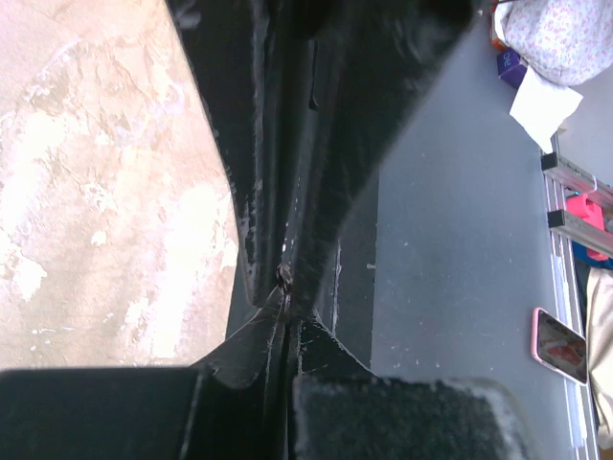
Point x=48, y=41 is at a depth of 0.277 metres.
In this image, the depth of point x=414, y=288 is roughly 0.429 metres.
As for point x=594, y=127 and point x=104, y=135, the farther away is point x=594, y=127.
